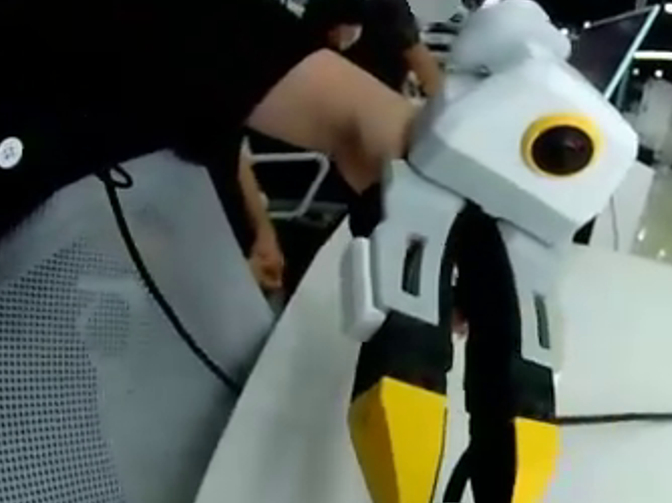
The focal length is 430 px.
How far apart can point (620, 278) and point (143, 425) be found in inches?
21.38

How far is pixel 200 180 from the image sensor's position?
0.33m

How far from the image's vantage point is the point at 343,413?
0.855 ft

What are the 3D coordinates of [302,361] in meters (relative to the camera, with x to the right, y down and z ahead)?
(-0.026, 0.080, 0.311)

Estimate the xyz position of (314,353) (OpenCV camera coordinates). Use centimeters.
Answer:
(-1.7, 7.7, 32.1)

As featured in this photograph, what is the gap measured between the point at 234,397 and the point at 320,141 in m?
0.19

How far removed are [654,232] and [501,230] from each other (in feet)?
12.94

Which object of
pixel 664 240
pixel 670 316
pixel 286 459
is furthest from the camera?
pixel 664 240

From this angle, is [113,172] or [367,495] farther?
[113,172]

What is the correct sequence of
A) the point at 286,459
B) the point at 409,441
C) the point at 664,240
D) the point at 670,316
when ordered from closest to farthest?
the point at 409,441 < the point at 286,459 < the point at 670,316 < the point at 664,240

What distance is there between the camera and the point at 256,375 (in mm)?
297

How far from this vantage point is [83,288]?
8.40 inches

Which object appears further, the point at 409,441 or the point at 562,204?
the point at 562,204

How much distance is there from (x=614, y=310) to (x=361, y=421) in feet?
1.31

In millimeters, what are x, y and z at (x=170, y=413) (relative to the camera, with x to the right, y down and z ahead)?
(-107, 92, 237)

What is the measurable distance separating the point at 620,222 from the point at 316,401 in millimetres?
1966

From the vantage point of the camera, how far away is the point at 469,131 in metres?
0.14

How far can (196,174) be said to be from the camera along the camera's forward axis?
1.077ft

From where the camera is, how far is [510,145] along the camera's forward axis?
0.14 metres

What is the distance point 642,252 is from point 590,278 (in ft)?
9.54

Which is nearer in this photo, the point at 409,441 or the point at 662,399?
the point at 409,441

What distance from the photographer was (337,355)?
0.32 metres

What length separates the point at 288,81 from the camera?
27.0 centimetres
